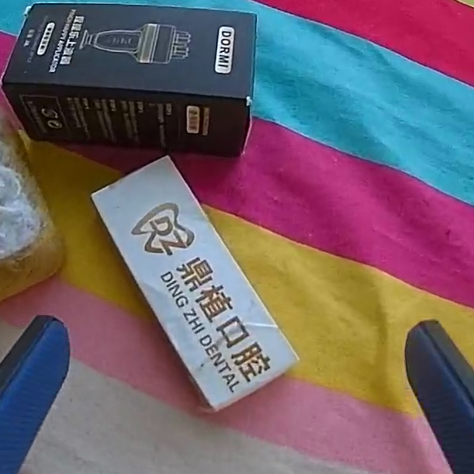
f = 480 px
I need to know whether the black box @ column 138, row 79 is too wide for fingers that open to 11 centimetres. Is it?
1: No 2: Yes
1
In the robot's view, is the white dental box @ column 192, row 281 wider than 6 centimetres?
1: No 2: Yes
1
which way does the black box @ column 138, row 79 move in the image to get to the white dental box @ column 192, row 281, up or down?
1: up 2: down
2
